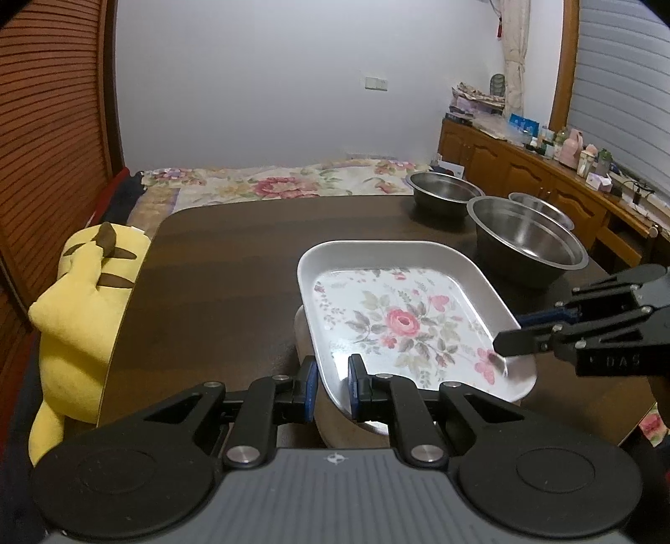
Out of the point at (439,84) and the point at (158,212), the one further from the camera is the point at (439,84).
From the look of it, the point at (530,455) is 5.2 centimetres from the camera.
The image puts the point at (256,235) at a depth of 37.3 centimetres.
